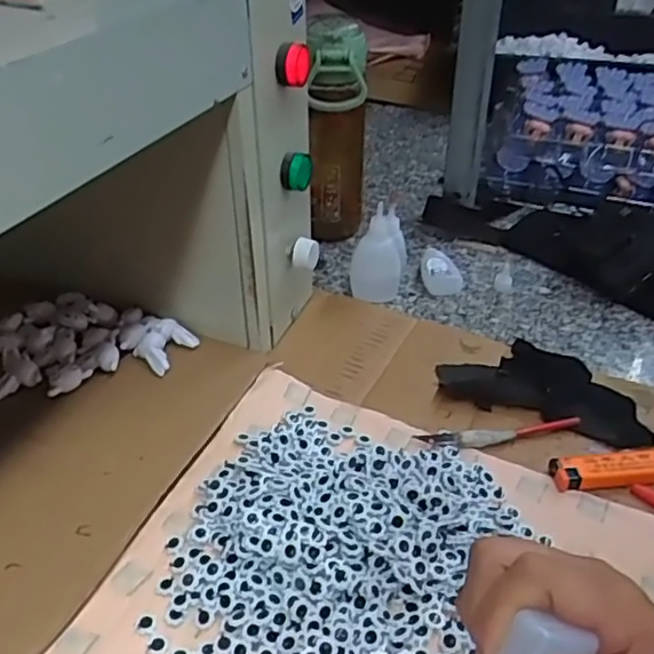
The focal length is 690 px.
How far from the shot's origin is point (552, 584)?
23.1cm

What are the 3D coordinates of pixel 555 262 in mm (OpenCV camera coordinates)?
(217, -62, 657)

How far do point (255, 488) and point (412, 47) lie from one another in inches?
35.22

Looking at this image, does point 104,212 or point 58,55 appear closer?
point 58,55

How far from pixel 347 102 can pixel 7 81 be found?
1.272ft

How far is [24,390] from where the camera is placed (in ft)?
1.644

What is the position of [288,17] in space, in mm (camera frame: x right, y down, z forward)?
(-25, -205, 457)

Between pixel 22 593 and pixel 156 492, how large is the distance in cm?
9.3

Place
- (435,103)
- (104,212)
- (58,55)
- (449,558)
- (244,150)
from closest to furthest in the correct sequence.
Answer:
(58,55) < (449,558) < (244,150) < (104,212) < (435,103)

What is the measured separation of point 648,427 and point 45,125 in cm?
43.4

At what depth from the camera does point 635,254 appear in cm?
60.4

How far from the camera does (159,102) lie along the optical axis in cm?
35.4

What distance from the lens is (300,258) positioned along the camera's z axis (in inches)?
21.38

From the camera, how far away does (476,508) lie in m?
0.429

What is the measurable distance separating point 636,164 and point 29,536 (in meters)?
0.637

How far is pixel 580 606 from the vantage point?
0.758 feet

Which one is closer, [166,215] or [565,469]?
[565,469]

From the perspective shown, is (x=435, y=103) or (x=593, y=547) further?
(x=435, y=103)

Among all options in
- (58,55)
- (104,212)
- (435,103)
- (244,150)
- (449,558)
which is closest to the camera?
(58,55)

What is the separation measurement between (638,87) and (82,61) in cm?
68.2

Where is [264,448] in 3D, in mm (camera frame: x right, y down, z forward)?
(-42, 82, 464)

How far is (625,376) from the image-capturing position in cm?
54.6

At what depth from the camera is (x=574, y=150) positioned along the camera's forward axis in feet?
2.308
